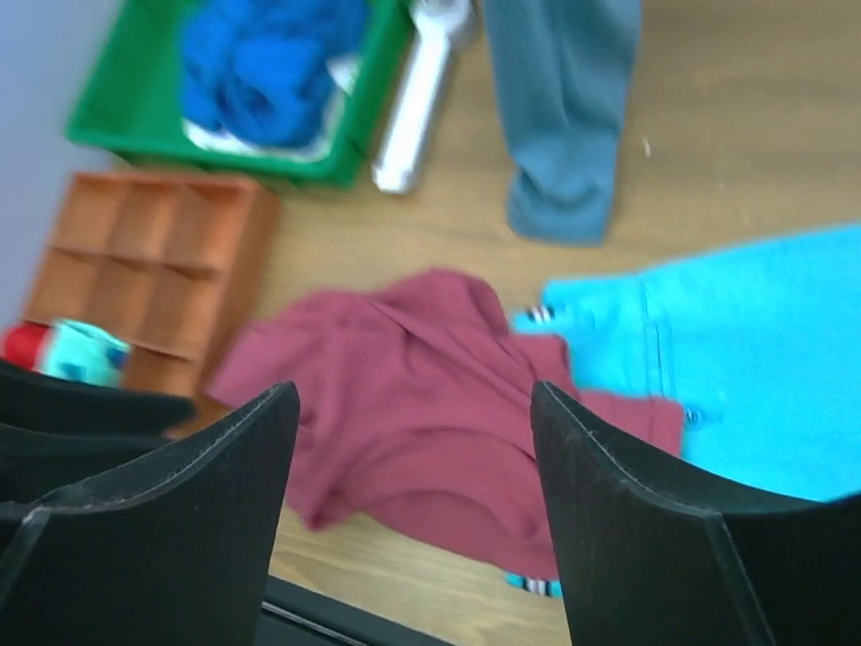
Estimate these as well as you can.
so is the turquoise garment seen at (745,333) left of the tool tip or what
No
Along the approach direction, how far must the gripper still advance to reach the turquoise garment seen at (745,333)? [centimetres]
13.7
